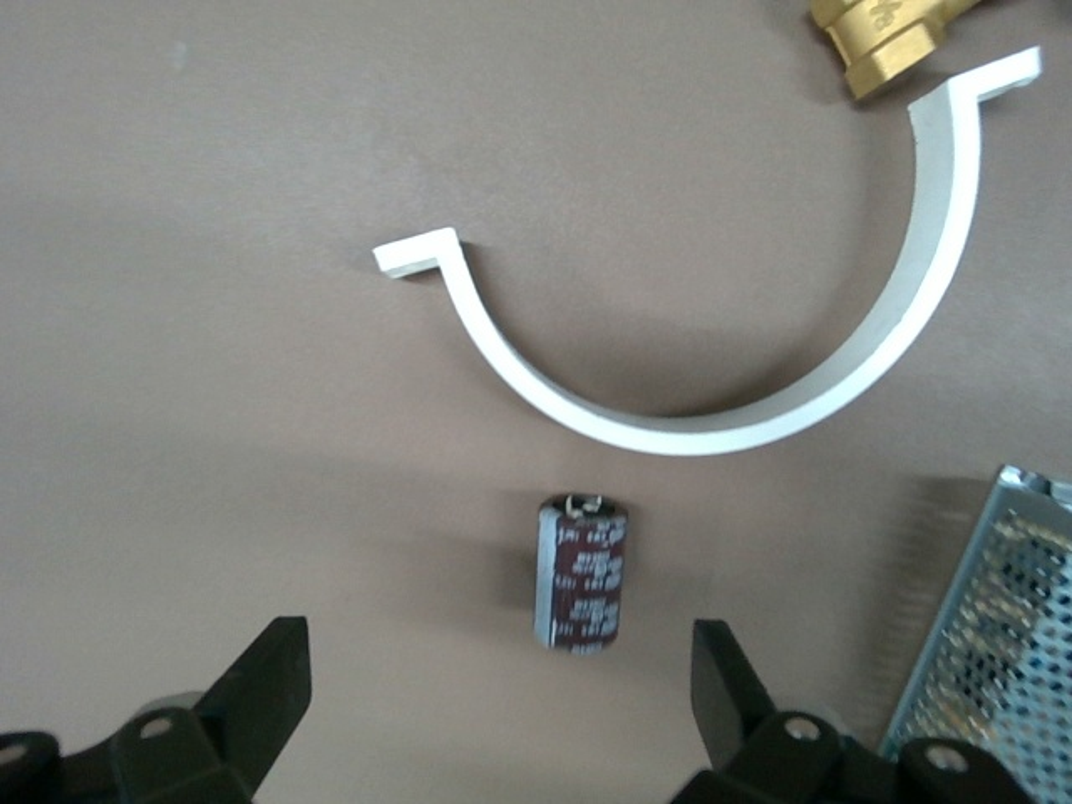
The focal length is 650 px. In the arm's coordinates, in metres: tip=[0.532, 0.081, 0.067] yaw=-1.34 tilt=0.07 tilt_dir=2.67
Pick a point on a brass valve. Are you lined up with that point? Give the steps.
Brass valve: pixel (880, 37)
Spot straight below the gripper: (522, 549)
Offset right in the picture ≈ 0.107 m
Offset up in the picture ≈ 0.162 m
Picture right, in the arm's axes = (cos(yaw), sin(yaw)) = (cos(-1.34), sin(-1.34)) = (0.229, -0.973)
Picture up, in the arm's axes = (-sin(yaw), cos(yaw)) = (0.973, 0.229)
Move = offset right * picture right + offset up * picture up = 0.107 * (0.229, -0.973) + 0.162 * (0.973, 0.229) = (0.182, -0.067) m
Target = tip + move = (0.532, 0.081) + (0.182, -0.067) = (0.714, 0.014) m
Length of the move = sqrt(0.182^2 + (-0.067)^2) = 0.194 m
Lined up (within 0.02 m)? 0.194 >= 0.02, so no
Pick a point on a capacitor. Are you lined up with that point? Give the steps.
Capacitor: pixel (582, 526)
Spot straight below the gripper: (522, 549)
Offset right in the picture ≈ 0.021 m
Offset up in the picture ≈ 0.018 m
Picture right, in the arm's axes = (cos(yaw), sin(yaw)) = (cos(-1.34), sin(-1.34)) = (0.229, -0.973)
Picture up, in the arm's axes = (-sin(yaw), cos(yaw)) = (0.973, 0.229)
Move = offset right * picture right + offset up * picture up = 0.021 * (0.229, -0.973) + 0.018 * (0.973, 0.229) = (0.022, -0.016) m
Target = tip + move = (0.532, 0.081) + (0.022, -0.016) = (0.554, 0.065) m
Length of the move = sqrt(0.022^2 + (-0.016)^2) = 0.027 m
Lined up (within 0.02 m)? 0.027 >= 0.02, so no
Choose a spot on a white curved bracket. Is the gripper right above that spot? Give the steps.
White curved bracket: pixel (947, 113)
Spot straight below the gripper: (522, 549)
Offset right in the picture ≈ 0.127 m
Offset up in the picture ≈ 0.141 m
Picture right, in the arm's axes = (cos(yaw), sin(yaw)) = (cos(-1.34), sin(-1.34)) = (0.229, -0.973)
Picture up, in the arm's axes = (-sin(yaw), cos(yaw)) = (0.973, 0.229)
Move = offset right * picture right + offset up * picture up = 0.127 * (0.229, -0.973) + 0.141 * (0.973, 0.229) = (0.166, -0.091) m
Target = tip + move = (0.532, 0.081) + (0.166, -0.091) = (0.698, -0.010) m
Length of the move = sqrt(0.166^2 + (-0.091)^2) = 0.189 m
Lined up (within 0.02 m)? 0.189 >= 0.02, so no
